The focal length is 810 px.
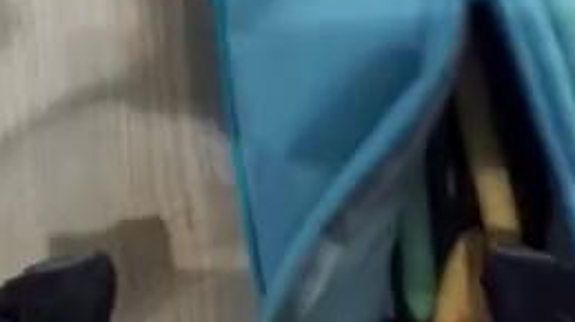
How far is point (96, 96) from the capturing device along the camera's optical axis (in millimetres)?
266

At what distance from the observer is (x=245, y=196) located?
0.863 ft

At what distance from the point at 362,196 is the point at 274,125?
0.039m

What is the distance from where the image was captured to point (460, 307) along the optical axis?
22.3 centimetres

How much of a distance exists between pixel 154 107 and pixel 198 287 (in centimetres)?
6.2

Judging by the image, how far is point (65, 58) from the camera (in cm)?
26.4

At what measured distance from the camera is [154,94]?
265mm

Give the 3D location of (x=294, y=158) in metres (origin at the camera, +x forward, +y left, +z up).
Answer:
(0.217, -0.002, 0.000)

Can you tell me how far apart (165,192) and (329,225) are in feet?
0.308

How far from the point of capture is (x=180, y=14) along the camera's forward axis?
0.262 metres

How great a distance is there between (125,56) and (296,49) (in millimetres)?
76

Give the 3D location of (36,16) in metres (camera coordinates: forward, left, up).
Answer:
(0.262, 0.080, 0.046)

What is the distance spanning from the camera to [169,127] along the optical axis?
0.267 m

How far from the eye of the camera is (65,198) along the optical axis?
0.270 meters

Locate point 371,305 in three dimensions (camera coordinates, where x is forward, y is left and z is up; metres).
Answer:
(0.223, -0.023, -0.040)

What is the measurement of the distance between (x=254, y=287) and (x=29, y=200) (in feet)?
0.262

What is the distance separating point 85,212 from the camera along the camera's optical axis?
271mm
